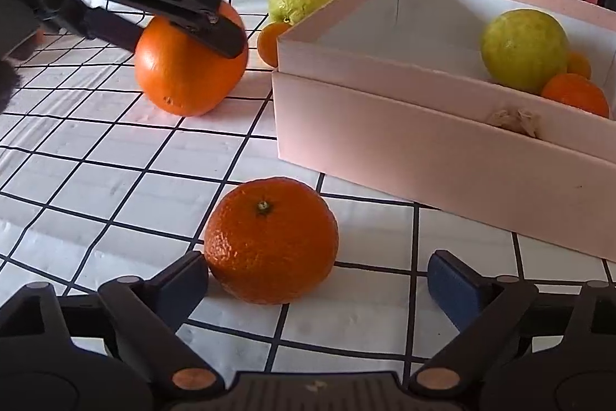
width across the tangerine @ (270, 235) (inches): 2
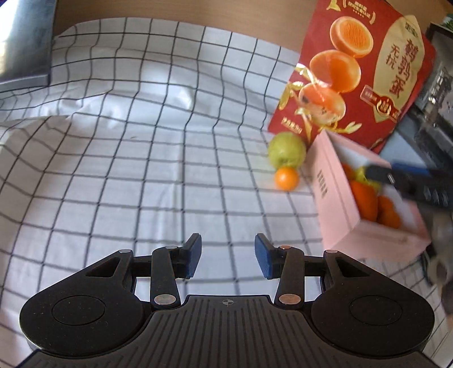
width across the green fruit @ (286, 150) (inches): 2
